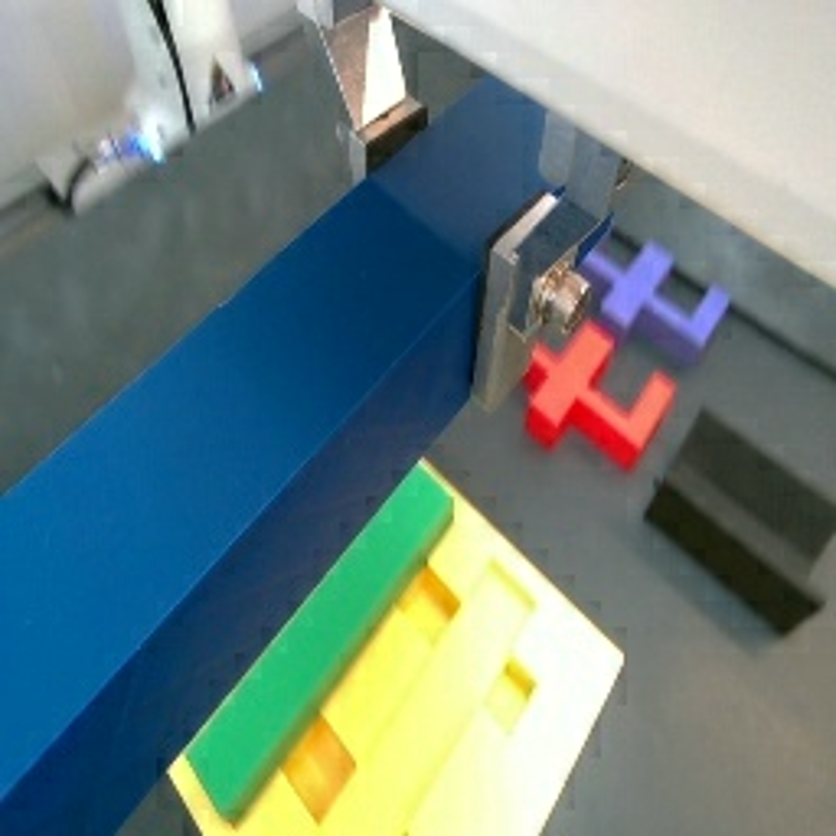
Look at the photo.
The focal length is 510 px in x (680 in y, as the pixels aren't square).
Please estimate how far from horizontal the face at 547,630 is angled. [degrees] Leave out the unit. 1
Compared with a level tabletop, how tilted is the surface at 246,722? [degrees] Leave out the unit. 3
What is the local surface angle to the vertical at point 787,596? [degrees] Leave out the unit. 1
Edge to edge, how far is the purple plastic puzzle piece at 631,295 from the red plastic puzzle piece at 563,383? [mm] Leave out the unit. 17
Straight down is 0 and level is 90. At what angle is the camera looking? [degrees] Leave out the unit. 37
